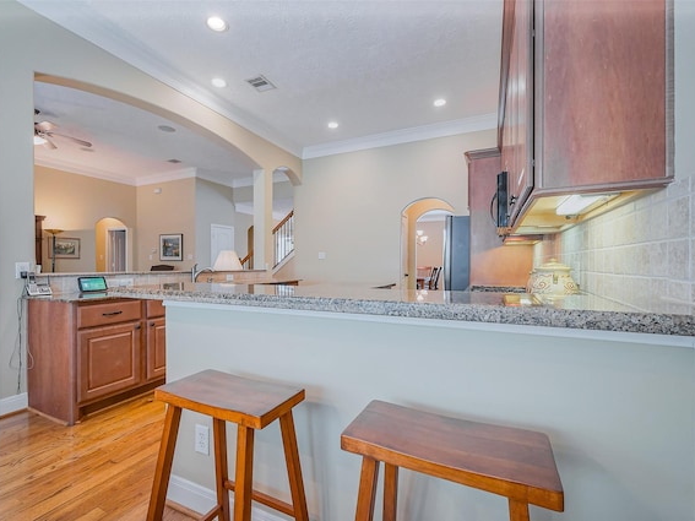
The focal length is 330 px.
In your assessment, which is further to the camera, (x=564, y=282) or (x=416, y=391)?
(x=564, y=282)

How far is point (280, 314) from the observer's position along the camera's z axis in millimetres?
1270

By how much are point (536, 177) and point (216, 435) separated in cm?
148

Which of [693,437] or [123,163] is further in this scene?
[123,163]

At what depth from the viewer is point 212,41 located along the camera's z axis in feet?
9.41

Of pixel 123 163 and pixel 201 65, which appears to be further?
pixel 123 163

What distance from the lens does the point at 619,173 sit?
92cm

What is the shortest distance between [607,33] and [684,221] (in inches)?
21.4

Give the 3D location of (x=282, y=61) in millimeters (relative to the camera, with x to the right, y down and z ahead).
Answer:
(-642, -1944, 3209)

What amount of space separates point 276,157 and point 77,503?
4467mm

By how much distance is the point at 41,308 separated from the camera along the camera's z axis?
240 centimetres

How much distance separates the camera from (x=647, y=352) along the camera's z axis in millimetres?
799

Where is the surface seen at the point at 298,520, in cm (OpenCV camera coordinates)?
(-16, 86, 109)

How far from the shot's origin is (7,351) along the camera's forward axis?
2342 millimetres

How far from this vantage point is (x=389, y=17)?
2642 mm

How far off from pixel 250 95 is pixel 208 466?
3.76 meters

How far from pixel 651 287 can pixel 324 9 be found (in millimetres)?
2749

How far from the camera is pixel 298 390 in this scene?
1.11m

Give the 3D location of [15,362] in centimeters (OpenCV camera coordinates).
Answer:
(-249, 76, 239)

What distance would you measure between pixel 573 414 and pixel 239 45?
349 centimetres

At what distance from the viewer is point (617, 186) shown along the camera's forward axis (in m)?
0.92

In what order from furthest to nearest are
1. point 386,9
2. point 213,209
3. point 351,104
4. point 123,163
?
point 213,209 → point 123,163 → point 351,104 → point 386,9

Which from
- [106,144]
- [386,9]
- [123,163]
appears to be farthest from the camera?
[123,163]
